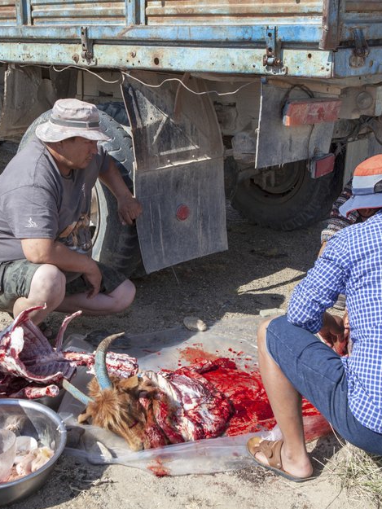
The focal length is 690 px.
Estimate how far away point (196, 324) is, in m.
4.008
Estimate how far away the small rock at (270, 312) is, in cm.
429.7
